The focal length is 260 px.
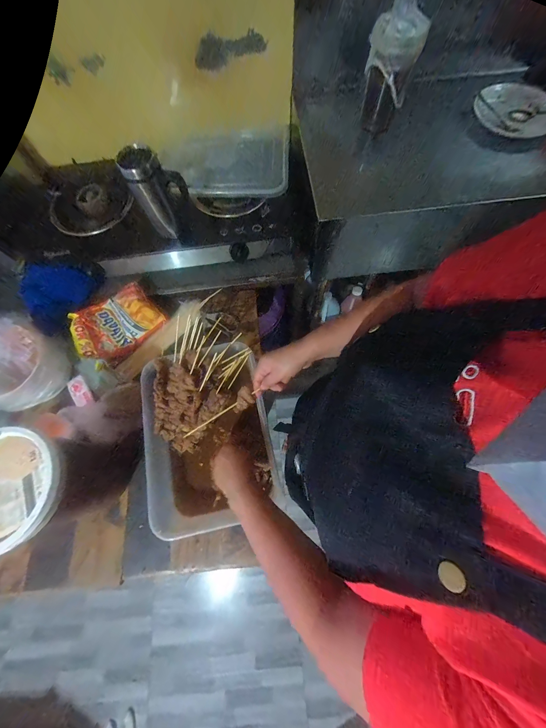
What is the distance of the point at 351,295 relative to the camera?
113.3 cm

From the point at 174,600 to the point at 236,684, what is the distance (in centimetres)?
38.3

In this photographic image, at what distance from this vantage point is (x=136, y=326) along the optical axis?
665mm

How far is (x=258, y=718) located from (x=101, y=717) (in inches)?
23.72

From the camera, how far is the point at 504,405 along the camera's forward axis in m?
0.18

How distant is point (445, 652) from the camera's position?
0.16 metres

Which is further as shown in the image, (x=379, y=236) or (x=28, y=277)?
(x=28, y=277)

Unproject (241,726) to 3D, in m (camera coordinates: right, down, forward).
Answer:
(-0.116, 1.346, 0.959)

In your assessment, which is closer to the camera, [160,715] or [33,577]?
[33,577]

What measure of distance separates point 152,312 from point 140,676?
1437mm

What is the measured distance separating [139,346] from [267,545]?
56.3 centimetres

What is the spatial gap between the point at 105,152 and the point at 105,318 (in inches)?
24.95

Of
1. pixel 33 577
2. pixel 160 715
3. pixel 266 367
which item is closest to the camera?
pixel 266 367

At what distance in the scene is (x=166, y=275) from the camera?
75.6 centimetres

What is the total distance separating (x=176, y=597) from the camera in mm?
1064

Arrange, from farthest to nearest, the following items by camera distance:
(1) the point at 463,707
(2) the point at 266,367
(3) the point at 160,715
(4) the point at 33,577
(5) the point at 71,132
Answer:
1. (3) the point at 160,715
2. (5) the point at 71,132
3. (4) the point at 33,577
4. (2) the point at 266,367
5. (1) the point at 463,707

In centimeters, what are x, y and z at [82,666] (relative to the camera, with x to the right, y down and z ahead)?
(-75.6, 120.1, 102.3)

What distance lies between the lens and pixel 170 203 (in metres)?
0.61

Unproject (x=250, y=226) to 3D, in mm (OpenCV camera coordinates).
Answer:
(-61, -377, 707)

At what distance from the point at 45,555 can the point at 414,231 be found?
109.4 cm

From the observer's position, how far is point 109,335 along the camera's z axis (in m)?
0.69

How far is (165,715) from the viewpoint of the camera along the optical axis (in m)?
0.97

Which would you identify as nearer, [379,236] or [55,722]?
[379,236]
